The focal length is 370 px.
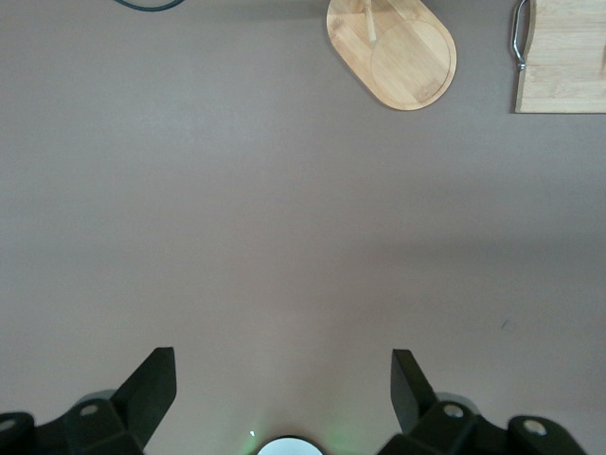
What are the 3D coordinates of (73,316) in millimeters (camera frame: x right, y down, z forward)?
(-438, 159, 685)

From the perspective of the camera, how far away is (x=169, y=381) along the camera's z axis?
147 mm

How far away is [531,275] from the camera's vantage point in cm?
62.4

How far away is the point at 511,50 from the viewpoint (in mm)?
549

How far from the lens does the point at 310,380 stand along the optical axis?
2.264ft

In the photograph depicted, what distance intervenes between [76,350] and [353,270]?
553 mm

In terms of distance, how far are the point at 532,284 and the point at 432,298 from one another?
6.76 inches

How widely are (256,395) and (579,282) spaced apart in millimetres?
614

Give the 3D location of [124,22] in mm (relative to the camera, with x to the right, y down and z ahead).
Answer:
(-284, -327, 568)

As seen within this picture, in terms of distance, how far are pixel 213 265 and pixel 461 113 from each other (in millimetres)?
482

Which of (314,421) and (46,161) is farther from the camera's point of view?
(314,421)

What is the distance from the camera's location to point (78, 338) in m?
0.696

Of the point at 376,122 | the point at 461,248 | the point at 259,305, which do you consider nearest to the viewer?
the point at 376,122

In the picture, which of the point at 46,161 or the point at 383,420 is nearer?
the point at 46,161

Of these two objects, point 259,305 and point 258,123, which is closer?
point 258,123

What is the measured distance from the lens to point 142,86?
58.8 centimetres

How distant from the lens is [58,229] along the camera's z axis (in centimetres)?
64.9

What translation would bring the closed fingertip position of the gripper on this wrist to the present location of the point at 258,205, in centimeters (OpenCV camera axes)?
(-6.9, -10.7, 45.7)

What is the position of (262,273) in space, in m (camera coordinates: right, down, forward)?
(-0.076, 0.074, 0.648)

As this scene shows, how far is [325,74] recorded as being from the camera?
570 millimetres

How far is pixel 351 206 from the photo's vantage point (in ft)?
2.013

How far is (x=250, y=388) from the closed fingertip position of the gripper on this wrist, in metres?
0.594

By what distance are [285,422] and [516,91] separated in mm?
709

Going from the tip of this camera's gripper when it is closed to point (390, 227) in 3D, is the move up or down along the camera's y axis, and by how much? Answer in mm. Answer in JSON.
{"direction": "up", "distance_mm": 68}

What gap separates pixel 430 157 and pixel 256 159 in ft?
0.928

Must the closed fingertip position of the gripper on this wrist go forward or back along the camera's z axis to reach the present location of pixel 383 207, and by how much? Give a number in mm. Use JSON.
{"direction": "forward", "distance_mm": 447}

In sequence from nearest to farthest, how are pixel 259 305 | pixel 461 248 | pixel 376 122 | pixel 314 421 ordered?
1. pixel 376 122
2. pixel 461 248
3. pixel 259 305
4. pixel 314 421
